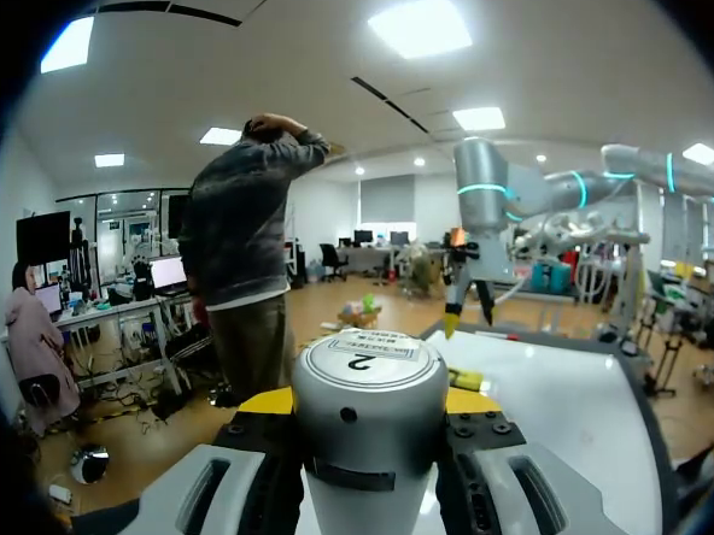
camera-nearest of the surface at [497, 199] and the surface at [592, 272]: the surface at [497, 199]
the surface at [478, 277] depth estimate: 42.7cm
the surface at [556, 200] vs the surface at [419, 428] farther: the surface at [556, 200]
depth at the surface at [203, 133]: 275.7cm
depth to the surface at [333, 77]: 197.6cm
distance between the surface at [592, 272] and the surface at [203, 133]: 654.5cm
